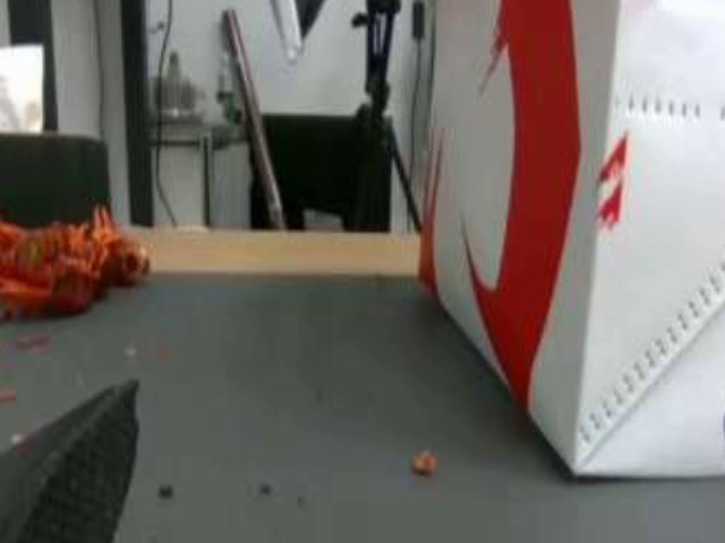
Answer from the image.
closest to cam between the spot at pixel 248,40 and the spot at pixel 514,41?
the spot at pixel 514,41
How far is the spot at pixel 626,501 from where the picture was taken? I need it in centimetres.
22.8 centimetres
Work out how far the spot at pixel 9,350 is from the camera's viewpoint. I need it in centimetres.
37.3 centimetres
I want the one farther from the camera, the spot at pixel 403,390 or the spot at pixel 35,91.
the spot at pixel 35,91
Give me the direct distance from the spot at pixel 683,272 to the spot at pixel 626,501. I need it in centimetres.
5.9 centimetres
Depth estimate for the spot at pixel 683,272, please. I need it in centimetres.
23.4 centimetres
